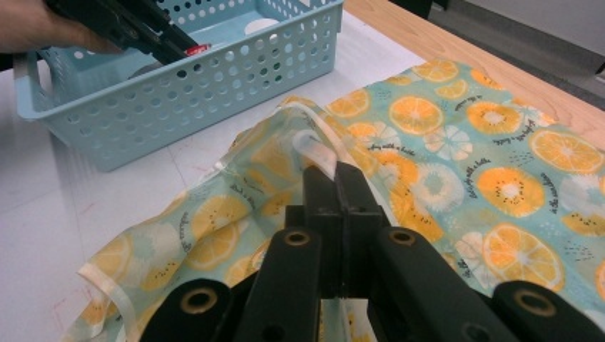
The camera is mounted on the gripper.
- What distance is there between the bag located at (455, 150) and the basket located at (214, 79)?
1. 22.5 cm
2. 10.4 cm
3. 4.8 cm
4. 49.0 cm
- 1
- What distance is the basket located at (214, 79) from the camera at?
1. 60.4 cm
2. 27.9 cm
- 2
- Depth to the bag located at (455, 150), please.
1. 52.2 cm
2. 27.5 cm
- 2
- What distance is there between the surface at (424, 285) and the surface at (53, 101)?
1. 276.0 cm
2. 34.2 cm
3. 68.5 cm
4. 137.5 cm
- 2
- What's the additional depth of the surface at (494, 127) compared with the surface at (424, 285)?
1. 10.3 cm
2. 4.8 cm
3. 22.3 cm
- 3
- How far back from the lens is the surface at (230, 168)?
1. 11.1 cm
2. 22.5 cm
- 2
- How far does the surface at (582, 190) lie from the point of view of this shot?
1. 23.5 cm
2. 35.4 cm
- 1
